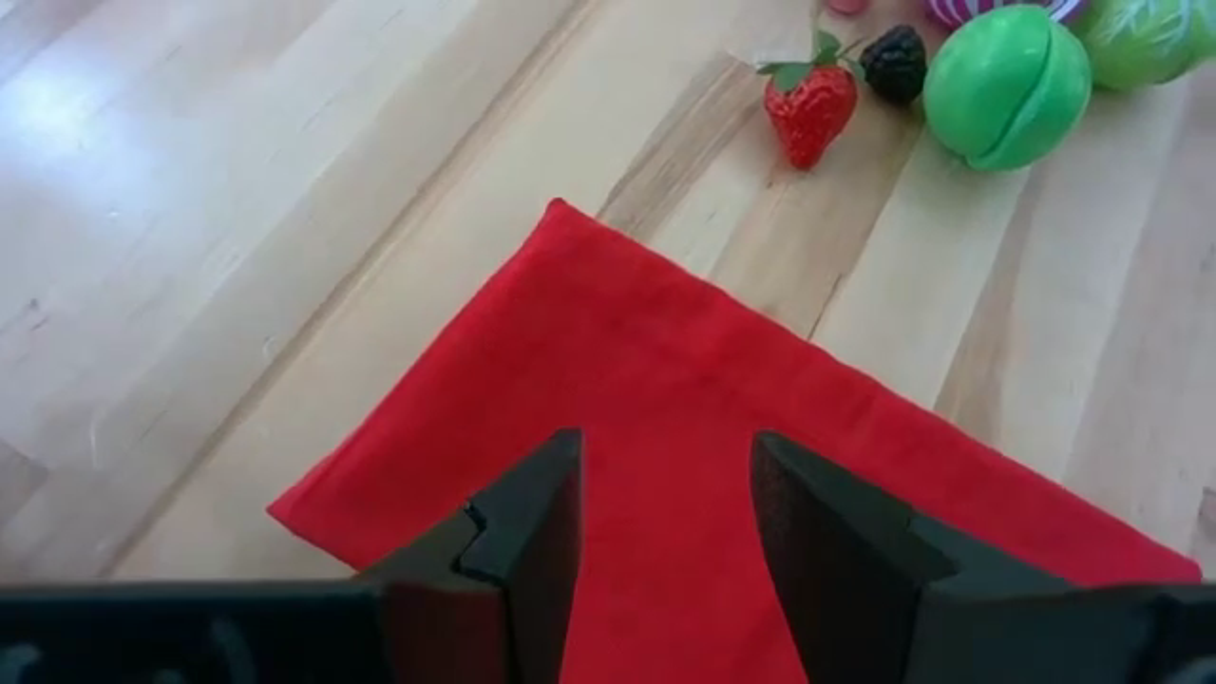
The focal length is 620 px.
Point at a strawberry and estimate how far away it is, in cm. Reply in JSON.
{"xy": [812, 86], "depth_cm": 22.1}
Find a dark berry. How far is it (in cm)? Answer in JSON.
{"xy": [893, 57], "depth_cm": 24.4}
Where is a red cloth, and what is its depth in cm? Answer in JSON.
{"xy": [597, 342], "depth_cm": 19.9}
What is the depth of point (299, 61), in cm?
23.7
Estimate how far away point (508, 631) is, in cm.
5.9
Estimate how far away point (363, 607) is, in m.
0.04
